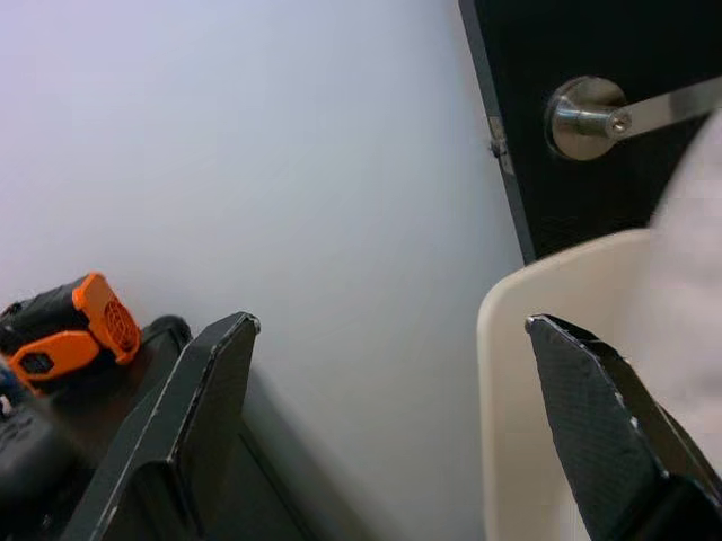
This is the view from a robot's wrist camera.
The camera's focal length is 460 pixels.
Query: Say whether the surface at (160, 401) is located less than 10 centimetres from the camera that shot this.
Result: Yes
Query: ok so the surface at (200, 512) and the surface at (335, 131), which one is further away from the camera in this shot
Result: surface at (335, 131)
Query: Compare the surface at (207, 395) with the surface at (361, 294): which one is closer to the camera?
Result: surface at (207, 395)
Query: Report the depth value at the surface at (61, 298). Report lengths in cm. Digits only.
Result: 39.4
